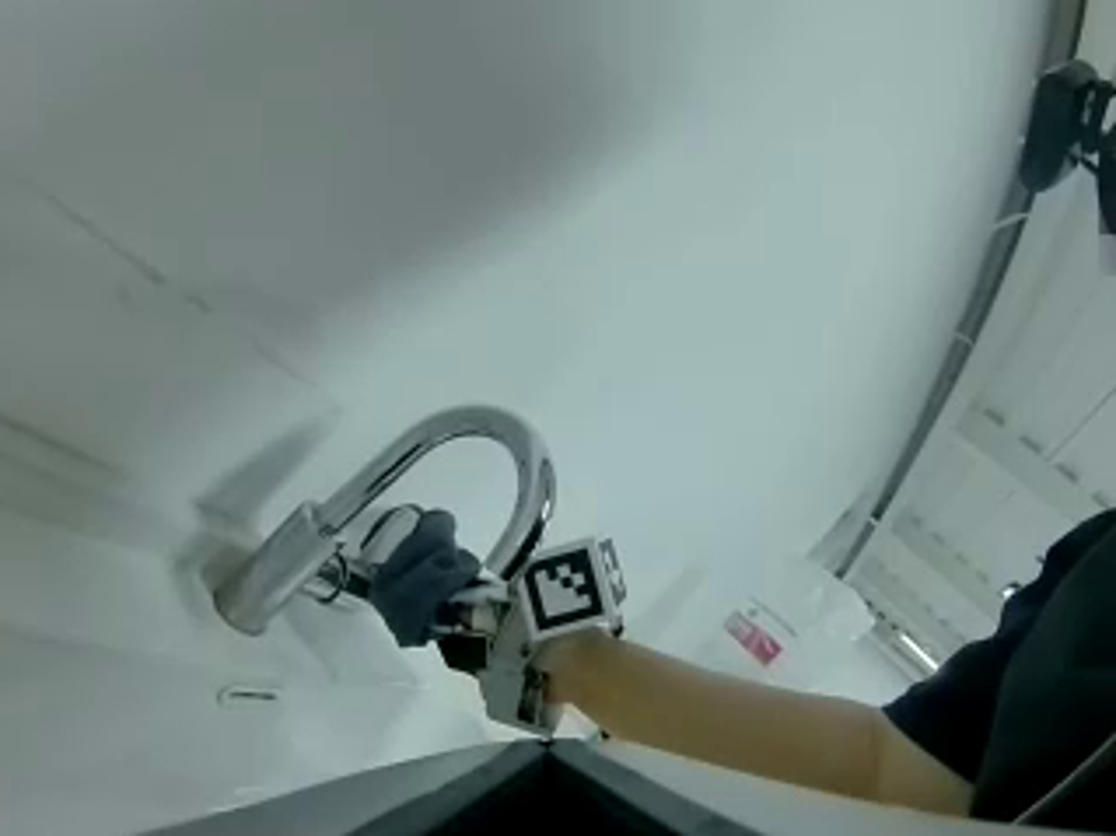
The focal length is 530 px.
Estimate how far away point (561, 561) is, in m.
0.388
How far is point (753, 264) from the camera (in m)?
0.651
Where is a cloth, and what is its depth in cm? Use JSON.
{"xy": [418, 568], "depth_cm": 43.4}
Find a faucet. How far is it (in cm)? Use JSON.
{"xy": [474, 421], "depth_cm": 35.8}
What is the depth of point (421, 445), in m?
0.372
